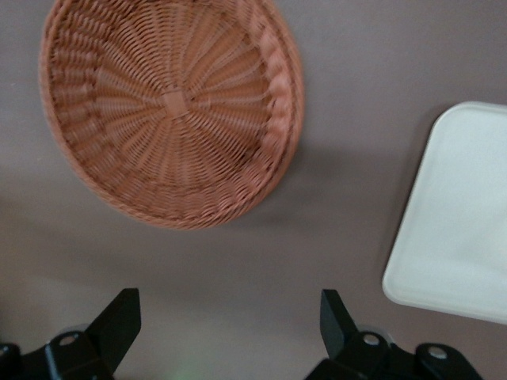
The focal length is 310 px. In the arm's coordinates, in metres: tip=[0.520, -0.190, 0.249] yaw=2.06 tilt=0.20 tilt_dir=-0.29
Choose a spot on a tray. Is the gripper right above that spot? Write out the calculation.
Tray: at (455, 237)
Going straight down, the gripper lands at: (267, 190)
Gap right in the picture ≈ 0.234 m
Gap up in the picture ≈ -0.074 m
Picture right, in the arm's axes = (cos(yaw), sin(yaw)) = (cos(2.06), sin(2.06)) = (-0.470, 0.883)
Picture up, in the arm's axes = (-sin(yaw), cos(yaw)) = (-0.883, -0.470)
Move = gap right * picture right + gap up * picture up = 0.234 * (-0.470, 0.883) + (-0.074) * (-0.883, -0.470) = (-0.045, 0.241) m
Goal = tip + move = (0.520, -0.190) + (-0.045, 0.241) = (0.475, 0.051) m
Distance to move = sqrt((-0.045)^2 + 0.241^2) = 0.245 m
Lined up (within 0.02 m)? 0.245 >= 0.02, so no
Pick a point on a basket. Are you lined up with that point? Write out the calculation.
Basket: at (170, 107)
Going straight down, the gripper lands at: (267, 190)
Gap right in the picture ≈ -0.121 m
Gap up in the picture ≈ 0.089 m
Picture right, in the arm's axes = (cos(yaw), sin(yaw)) = (cos(2.06), sin(2.06)) = (-0.470, 0.883)
Picture up, in the arm's axes = (-sin(yaw), cos(yaw)) = (-0.883, -0.470)
Move = gap right * picture right + gap up * picture up = -0.121 * (-0.470, 0.883) + 0.089 * (-0.883, -0.470) = (-0.022, -0.149) m
Goal = tip + move = (0.520, -0.190) + (-0.022, -0.149) = (0.498, -0.339) m
Distance to move = sqrt((-0.022)^2 + (-0.149)^2) = 0.151 m
Lined up (within 0.02 m)? 0.151 >= 0.02, so no
